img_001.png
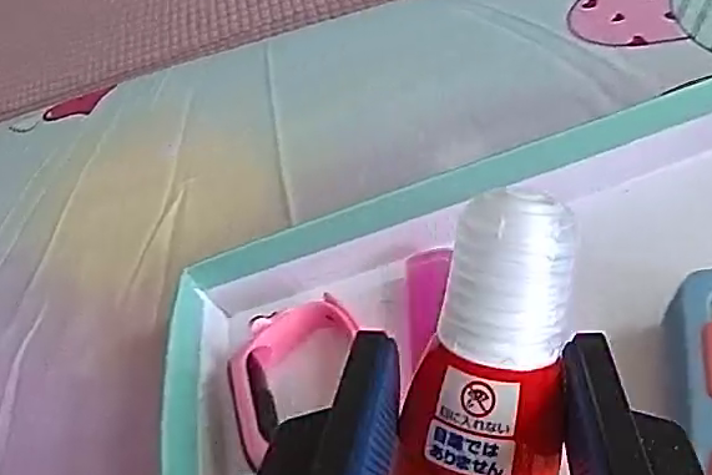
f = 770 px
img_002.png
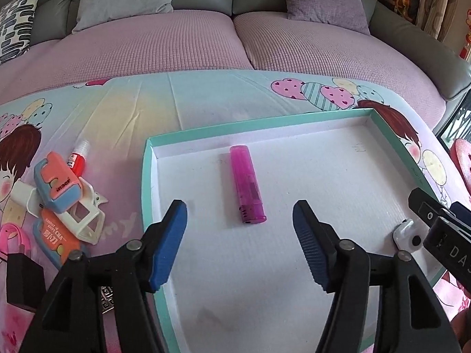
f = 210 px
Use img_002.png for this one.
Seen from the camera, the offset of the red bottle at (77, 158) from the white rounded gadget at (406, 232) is 14 in to the left, 3 in up and 1 in forward.
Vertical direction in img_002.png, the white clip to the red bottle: up.
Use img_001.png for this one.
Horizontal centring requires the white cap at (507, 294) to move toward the left.
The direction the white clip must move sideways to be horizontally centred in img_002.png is right.
